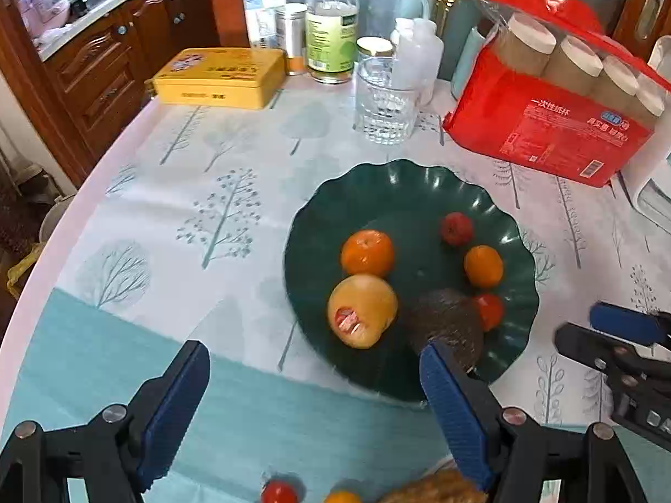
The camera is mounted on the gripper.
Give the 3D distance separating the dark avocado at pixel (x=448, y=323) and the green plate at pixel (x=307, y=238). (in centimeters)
About 14.6cm
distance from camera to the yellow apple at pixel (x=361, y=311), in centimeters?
About 23.9cm
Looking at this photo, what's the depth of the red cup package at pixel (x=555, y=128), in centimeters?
About 30.3cm
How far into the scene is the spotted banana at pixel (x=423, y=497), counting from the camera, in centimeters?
About 19.0cm
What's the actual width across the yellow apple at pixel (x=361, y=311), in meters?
About 0.055m
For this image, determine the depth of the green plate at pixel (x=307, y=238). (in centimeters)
About 30.8cm
